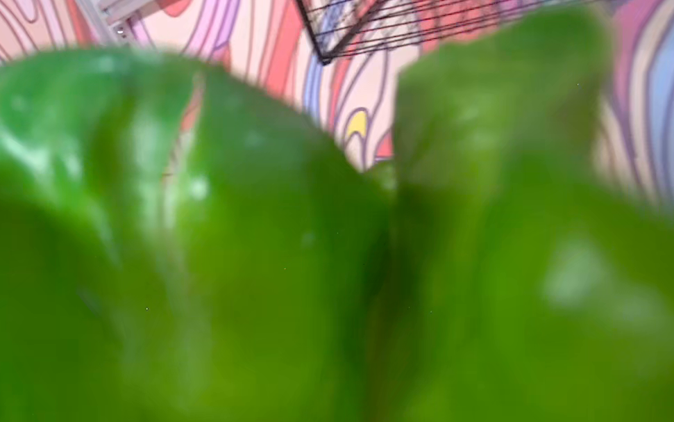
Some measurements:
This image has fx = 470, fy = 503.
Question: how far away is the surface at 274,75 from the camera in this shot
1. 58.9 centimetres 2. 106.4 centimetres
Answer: 1

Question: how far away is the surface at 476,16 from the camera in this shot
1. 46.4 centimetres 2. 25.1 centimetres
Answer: 1

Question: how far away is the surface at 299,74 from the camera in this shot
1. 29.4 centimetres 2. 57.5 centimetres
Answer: 2

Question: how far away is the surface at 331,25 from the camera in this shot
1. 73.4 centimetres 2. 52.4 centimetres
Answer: 2

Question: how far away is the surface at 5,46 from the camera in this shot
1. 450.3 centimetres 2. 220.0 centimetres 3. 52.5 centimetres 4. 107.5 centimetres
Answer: 3

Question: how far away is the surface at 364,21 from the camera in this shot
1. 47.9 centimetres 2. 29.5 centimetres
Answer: 1

